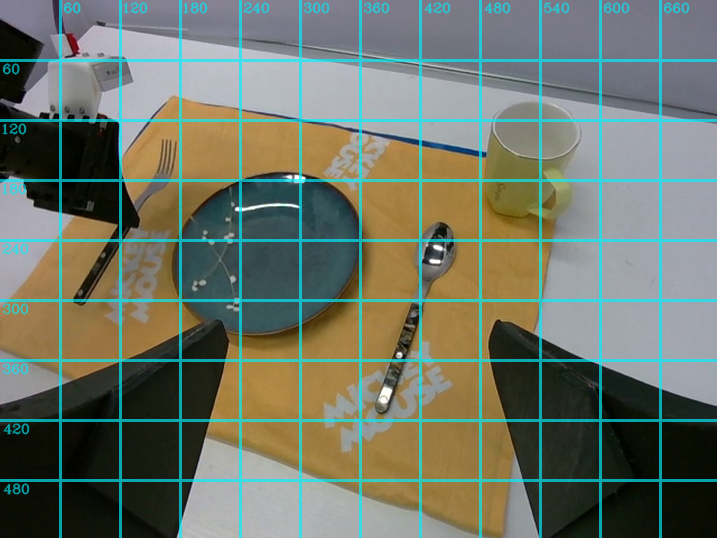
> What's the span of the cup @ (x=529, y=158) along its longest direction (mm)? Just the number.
119
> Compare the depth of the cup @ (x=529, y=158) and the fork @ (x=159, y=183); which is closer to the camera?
cup
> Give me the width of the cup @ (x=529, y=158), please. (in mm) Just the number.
77
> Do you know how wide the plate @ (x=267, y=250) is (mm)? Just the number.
209
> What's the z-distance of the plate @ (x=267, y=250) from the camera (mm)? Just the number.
507
